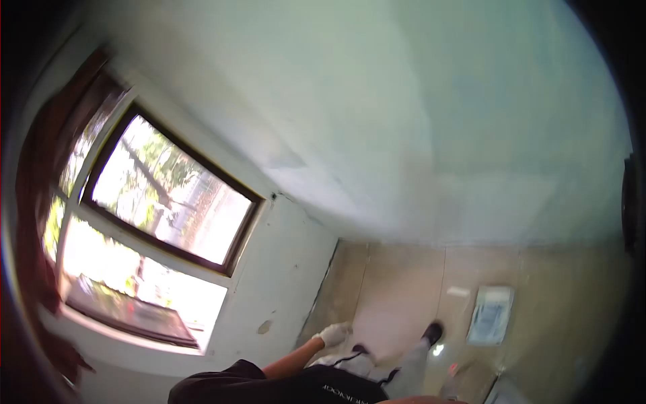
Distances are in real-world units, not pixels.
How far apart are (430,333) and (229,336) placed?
1.244 metres

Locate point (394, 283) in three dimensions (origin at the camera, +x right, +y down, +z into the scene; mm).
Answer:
(545, 592, 1438)

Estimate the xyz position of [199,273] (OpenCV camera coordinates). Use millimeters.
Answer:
(-616, 334, 858)

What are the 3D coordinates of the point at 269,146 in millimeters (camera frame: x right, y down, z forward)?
(-226, -254, 830)

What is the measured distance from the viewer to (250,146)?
0.869m

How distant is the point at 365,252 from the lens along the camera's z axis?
1.605 meters

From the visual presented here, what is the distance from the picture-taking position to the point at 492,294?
915 millimetres

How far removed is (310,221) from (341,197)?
415 mm

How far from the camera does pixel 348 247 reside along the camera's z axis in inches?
67.26

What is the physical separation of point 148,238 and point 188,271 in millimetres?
267

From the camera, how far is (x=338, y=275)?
1.629 metres

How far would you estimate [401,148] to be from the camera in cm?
63.3

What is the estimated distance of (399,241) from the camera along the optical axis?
1.388 metres

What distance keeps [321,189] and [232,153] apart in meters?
0.495

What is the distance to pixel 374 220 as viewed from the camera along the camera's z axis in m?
1.241

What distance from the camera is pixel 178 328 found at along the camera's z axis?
1053mm
